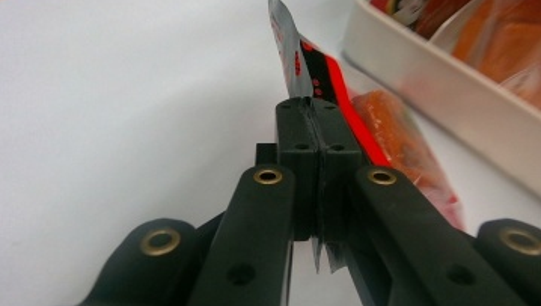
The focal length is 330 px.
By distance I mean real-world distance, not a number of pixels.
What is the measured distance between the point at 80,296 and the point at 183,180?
6.4 cm

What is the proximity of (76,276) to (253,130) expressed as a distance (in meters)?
0.112

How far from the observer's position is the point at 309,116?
0.115 metres

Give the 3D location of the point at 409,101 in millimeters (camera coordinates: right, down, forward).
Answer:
(98, -36, 226)

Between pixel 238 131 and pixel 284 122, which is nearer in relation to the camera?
pixel 284 122

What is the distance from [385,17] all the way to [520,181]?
0.446ft

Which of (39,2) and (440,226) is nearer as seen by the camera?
(440,226)

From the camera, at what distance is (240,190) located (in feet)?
0.245

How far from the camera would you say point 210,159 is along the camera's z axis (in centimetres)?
18.1

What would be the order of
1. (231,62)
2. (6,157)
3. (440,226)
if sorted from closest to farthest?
(440,226)
(6,157)
(231,62)

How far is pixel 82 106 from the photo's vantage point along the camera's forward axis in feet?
0.609

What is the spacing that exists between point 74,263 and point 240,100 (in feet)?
0.400

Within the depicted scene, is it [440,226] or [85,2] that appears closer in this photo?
[440,226]

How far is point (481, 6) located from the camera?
0.175 m

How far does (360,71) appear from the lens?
24.3 centimetres

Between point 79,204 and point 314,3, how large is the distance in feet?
0.807

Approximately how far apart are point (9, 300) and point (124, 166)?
6.8 centimetres

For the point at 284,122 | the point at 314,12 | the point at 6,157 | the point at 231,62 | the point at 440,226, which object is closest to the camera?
the point at 440,226

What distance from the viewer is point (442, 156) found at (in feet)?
0.691

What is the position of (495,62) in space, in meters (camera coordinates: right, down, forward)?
(0.130, -0.052, 0.182)

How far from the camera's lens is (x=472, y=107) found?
19.2 centimetres

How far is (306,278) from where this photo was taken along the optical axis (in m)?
0.154

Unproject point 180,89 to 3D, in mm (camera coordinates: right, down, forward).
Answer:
(-56, -40, 205)
